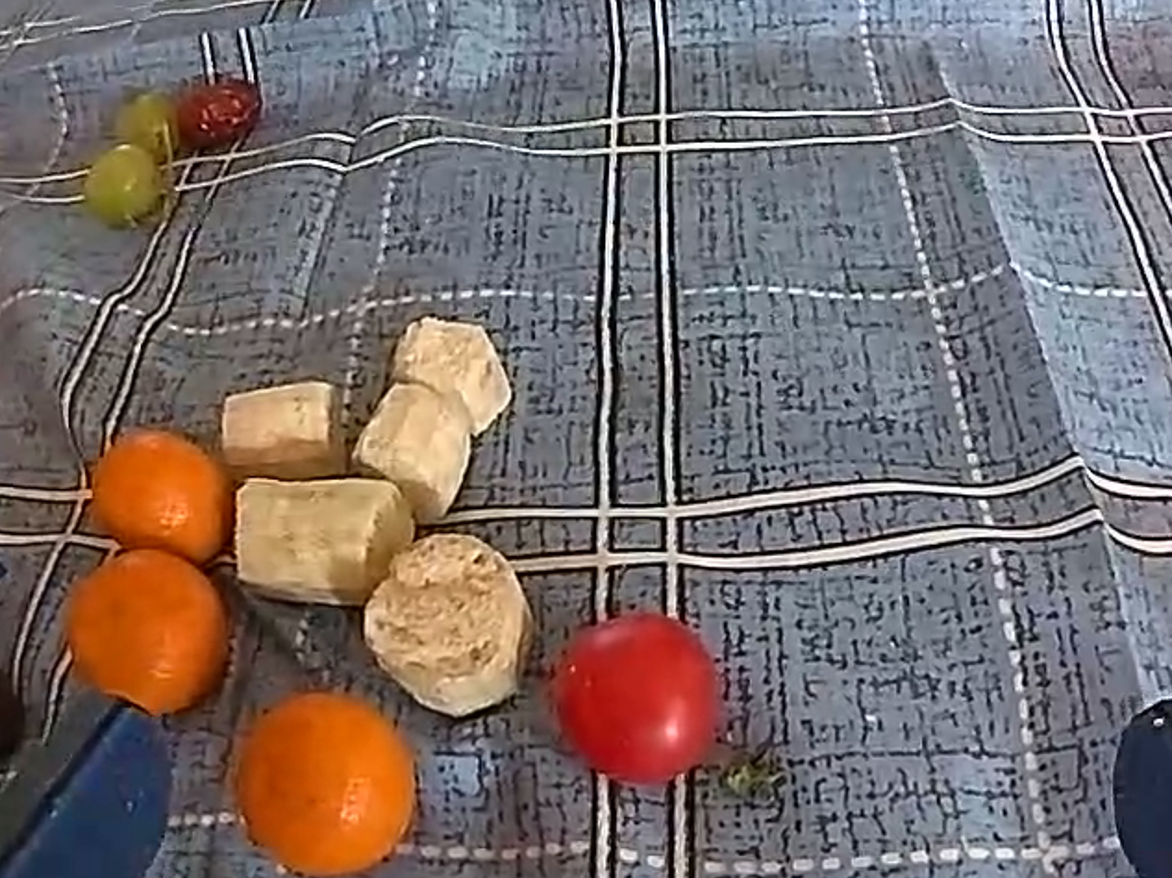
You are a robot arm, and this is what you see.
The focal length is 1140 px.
**If y grows downward from the top of the photo, does the orange fruit at <323, 786> have a smaller y than the beige fruit chunk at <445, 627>?**
no

**If the arm must stay on the far side of the red tomato at <630, 677> from the beige fruit chunk, which side of the red tomato at <630, 677> should it be on, right or left?**
right

**If this photo were flipped horizontally, left to right, would the beige fruit chunk be on the right or left side of the red tomato at <630, 677>?**
right

